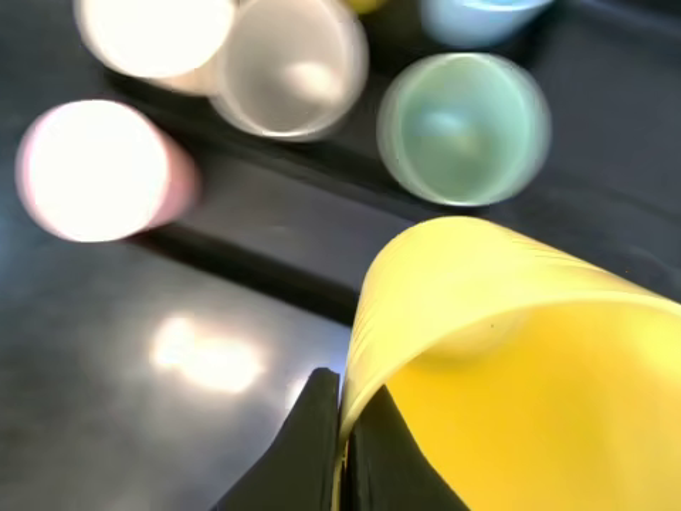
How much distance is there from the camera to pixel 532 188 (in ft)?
1.056

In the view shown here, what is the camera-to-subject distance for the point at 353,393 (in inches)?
2.98

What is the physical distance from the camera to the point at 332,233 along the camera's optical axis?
32.5 cm

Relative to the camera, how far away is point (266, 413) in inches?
13.07

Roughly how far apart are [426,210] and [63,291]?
272 mm

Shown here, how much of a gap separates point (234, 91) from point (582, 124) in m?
0.233

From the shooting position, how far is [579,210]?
32.3 cm

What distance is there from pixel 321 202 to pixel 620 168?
0.675 ft

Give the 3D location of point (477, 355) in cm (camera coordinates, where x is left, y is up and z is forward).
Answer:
(-4.6, -3.3, 15.5)

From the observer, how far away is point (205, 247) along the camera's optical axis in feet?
1.076

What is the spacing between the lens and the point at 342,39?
0.779ft

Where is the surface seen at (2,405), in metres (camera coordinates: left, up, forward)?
(0.258, -0.114, 0.336)

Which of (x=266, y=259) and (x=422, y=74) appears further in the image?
(x=266, y=259)

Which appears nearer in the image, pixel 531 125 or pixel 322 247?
pixel 531 125

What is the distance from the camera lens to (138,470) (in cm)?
33.5

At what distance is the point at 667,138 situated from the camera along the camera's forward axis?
0.318 meters

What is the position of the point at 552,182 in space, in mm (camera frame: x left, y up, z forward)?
(-145, 50, 321)

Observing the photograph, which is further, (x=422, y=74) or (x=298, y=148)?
(x=298, y=148)

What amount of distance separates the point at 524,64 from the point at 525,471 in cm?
27.9

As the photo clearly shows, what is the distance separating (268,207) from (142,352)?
0.142 meters

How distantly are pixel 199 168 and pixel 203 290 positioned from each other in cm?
8.8
